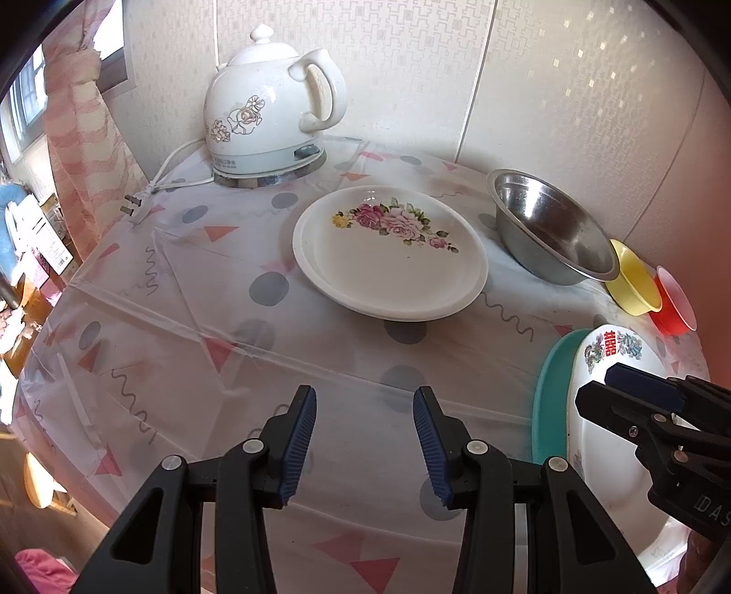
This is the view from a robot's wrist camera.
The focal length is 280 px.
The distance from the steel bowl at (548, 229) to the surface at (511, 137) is 16 cm.
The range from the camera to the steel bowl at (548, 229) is 29 cm.
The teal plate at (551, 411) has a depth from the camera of 16 cm.
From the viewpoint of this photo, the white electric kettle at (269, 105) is 21 cm away.
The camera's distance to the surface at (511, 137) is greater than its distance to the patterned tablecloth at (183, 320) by 13 cm.
